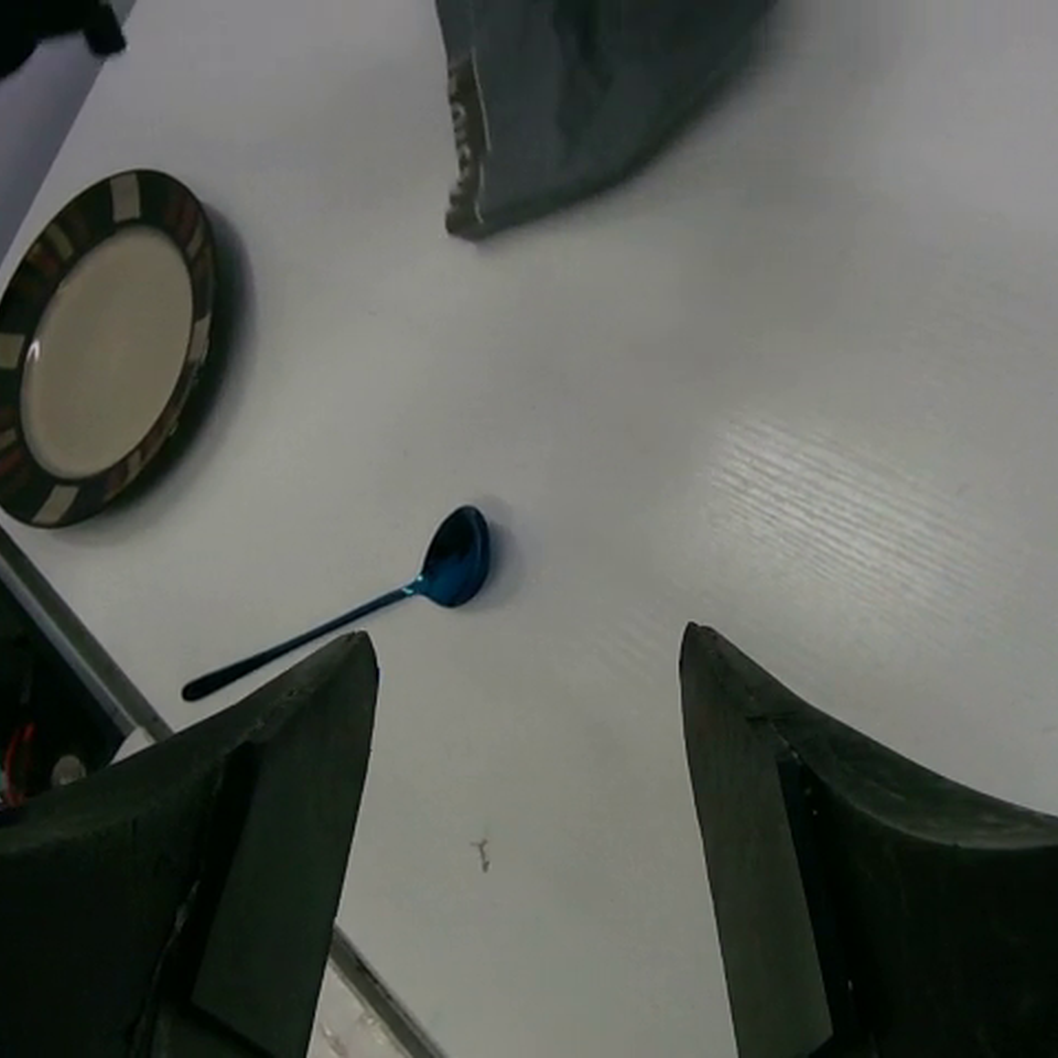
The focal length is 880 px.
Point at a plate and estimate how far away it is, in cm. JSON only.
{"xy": [95, 353], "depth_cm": 53.9}
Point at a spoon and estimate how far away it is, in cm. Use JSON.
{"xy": [452, 574], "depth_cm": 36.7}
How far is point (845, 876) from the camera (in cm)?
6.5
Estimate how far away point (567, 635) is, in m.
0.350
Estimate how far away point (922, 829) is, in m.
0.065
